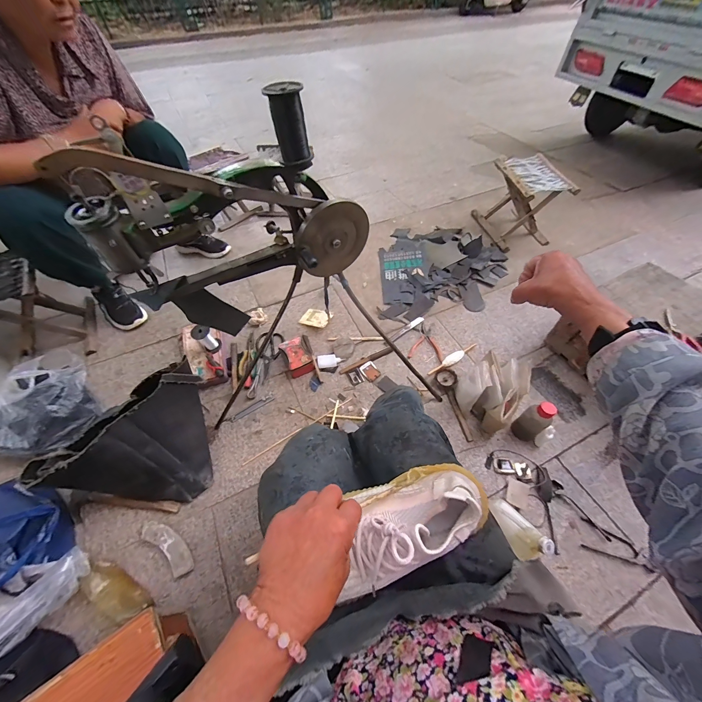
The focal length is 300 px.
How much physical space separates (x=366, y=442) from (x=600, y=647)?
1.042 ft

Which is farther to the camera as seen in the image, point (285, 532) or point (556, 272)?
point (556, 272)

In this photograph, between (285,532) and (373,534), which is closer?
(285,532)

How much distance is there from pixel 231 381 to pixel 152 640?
0.629 m

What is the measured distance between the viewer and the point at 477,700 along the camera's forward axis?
0.747 ft

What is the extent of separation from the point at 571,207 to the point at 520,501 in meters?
1.335

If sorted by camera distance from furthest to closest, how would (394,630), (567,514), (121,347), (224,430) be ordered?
(121,347)
(224,430)
(567,514)
(394,630)

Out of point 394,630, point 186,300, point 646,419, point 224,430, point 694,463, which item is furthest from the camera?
point 224,430

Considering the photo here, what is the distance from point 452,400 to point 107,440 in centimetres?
89.1

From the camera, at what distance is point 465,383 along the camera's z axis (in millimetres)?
872

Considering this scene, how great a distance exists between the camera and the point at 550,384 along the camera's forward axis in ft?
3.130

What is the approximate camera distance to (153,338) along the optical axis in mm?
1106

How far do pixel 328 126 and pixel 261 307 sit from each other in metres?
1.753

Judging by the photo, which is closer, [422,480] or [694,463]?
[694,463]

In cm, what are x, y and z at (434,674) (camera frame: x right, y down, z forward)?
(7.2, 27.7, 26.0)

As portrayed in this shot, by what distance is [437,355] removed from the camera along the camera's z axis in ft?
3.416

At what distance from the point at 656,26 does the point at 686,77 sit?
1.022ft

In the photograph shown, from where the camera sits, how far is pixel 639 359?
27.8 cm

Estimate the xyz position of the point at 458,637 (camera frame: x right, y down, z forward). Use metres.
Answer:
(0.104, 0.276, 0.293)

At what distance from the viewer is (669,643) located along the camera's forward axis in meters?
0.216

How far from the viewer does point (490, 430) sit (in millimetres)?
875

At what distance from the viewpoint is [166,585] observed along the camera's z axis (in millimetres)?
713

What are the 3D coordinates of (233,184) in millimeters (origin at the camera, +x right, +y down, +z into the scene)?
(-179, -255, 463)
